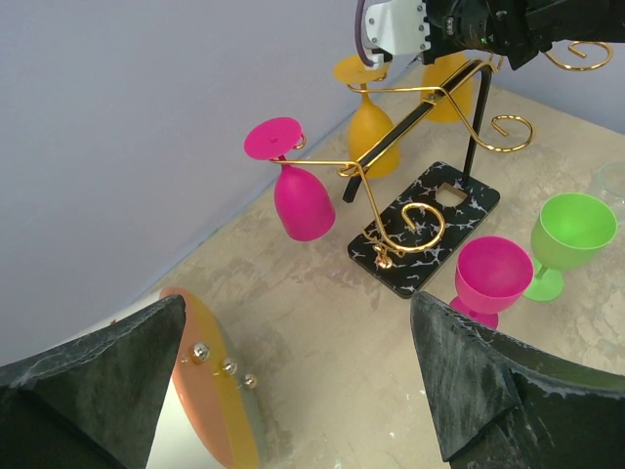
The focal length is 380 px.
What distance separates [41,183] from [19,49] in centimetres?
16.6

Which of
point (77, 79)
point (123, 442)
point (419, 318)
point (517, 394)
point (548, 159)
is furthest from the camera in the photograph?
point (548, 159)

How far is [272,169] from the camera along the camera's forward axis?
809 millimetres

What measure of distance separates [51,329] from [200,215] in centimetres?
31.5

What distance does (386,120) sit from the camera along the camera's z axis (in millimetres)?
558

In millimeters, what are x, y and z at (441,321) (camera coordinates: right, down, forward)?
(38, 25, 115)

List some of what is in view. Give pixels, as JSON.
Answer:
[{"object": "magenta plastic wine glass", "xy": [303, 200]}]

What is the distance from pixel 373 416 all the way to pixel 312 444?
9.3 cm

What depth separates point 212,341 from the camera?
483mm

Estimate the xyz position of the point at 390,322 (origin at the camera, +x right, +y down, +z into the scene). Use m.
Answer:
(0.115, 0.134, 0.599)

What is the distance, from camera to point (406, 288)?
60.5 cm

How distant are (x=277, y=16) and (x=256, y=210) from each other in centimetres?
35.1

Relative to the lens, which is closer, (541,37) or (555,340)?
(541,37)

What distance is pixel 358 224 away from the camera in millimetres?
709

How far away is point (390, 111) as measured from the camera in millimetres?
856

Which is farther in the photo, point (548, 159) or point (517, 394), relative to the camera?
point (548, 159)

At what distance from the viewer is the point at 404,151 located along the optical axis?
0.783 metres

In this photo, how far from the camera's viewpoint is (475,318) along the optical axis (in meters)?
0.571
